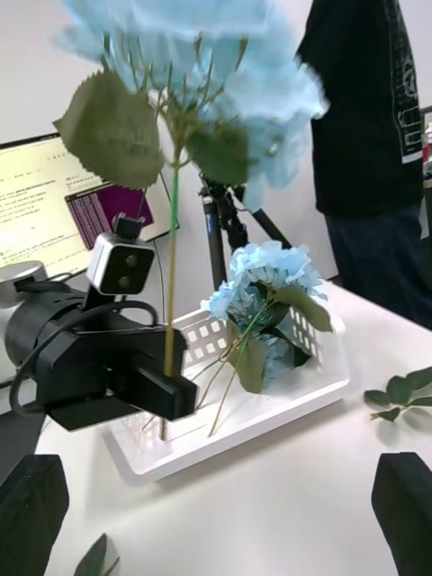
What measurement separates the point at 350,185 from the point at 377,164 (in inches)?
3.81

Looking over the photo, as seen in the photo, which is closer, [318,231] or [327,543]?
[327,543]

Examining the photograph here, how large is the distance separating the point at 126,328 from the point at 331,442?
34.1 cm

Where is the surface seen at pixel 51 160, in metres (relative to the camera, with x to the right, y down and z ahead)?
(-0.713, -0.575, 1.569)

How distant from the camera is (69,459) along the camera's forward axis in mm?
606

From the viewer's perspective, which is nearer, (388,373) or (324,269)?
(388,373)

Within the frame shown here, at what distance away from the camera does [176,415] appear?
0.22 metres

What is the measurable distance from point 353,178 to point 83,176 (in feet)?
4.01

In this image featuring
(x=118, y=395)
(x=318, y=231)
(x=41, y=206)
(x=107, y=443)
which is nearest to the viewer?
(x=118, y=395)

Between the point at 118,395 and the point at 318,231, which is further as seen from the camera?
the point at 318,231

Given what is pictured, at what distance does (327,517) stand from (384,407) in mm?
178

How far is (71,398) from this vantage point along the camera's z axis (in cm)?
24.1

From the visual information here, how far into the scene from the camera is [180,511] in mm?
446

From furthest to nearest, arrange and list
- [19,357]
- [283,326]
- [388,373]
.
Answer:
[283,326]
[388,373]
[19,357]

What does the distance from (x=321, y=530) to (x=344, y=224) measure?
0.98 m

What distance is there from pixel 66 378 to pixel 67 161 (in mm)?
1627

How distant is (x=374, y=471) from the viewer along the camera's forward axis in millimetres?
411

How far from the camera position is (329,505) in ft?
1.29

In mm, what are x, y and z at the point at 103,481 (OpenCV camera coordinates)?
(-165, 294, 534)

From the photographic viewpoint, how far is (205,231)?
224.1 centimetres

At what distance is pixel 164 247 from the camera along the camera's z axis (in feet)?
7.13

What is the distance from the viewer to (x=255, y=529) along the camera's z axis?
396 mm

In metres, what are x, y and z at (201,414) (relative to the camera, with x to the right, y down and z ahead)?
(-0.017, 0.207, 0.584)
